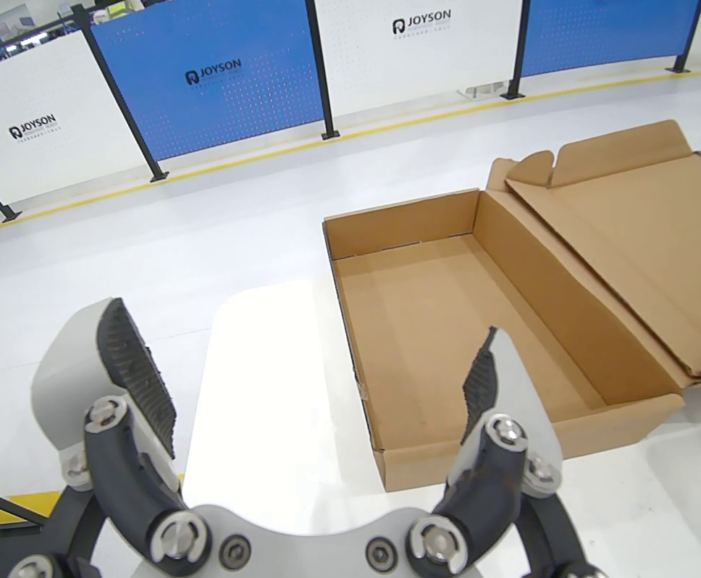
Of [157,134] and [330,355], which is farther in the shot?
[157,134]

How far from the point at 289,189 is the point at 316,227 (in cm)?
52.2

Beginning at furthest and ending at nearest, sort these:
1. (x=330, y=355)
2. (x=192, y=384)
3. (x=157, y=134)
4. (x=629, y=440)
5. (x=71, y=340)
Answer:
(x=157, y=134) → (x=192, y=384) → (x=330, y=355) → (x=629, y=440) → (x=71, y=340)

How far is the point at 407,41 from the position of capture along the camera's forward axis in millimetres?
2521

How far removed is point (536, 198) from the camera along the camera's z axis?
1.487ft

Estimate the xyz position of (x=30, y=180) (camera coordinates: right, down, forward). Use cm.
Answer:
(-266.4, -93.0, 254.2)

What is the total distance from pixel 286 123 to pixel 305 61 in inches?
18.18

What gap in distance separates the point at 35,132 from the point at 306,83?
2145 millimetres

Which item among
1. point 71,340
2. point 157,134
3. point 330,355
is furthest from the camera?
point 157,134

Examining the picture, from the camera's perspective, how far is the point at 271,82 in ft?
8.490

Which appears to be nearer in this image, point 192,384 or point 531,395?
point 531,395

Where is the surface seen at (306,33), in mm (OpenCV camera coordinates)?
(-296, -1751, 2401)

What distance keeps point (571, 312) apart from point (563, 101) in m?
3.057

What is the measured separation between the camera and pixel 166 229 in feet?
6.763

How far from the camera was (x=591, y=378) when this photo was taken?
1.078ft

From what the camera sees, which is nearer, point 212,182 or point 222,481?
point 222,481

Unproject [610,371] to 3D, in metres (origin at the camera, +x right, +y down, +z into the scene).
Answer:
(0.219, 0.069, 0.309)

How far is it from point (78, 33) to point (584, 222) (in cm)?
319.8

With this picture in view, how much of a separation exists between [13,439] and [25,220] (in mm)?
2240

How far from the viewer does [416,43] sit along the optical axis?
2.538 metres

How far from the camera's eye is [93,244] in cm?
202.8

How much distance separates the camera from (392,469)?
0.766ft

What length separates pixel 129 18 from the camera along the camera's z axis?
217.4 cm
